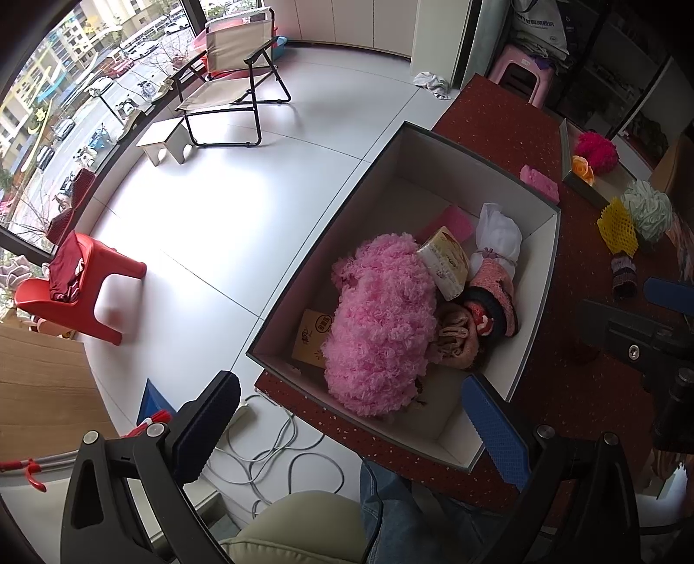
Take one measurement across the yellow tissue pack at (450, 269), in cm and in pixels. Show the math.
True size: about 5.4 cm
Endpoints: (431, 236), (463, 290)
Apparent size = sqrt((463 - 431)^2 + (290 - 236)^2) = 63 px
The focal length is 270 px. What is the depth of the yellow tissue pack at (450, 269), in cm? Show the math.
Depth = focal length * true size / apparent size = 270 * 5.4 / 63 = 23.1 cm
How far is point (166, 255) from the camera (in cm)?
93.7
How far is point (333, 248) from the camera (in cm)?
25.4
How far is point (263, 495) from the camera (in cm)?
70.2
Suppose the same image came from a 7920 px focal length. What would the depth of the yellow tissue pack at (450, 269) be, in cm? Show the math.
Depth = focal length * true size / apparent size = 7920 * 5.4 / 63 = 678.9 cm
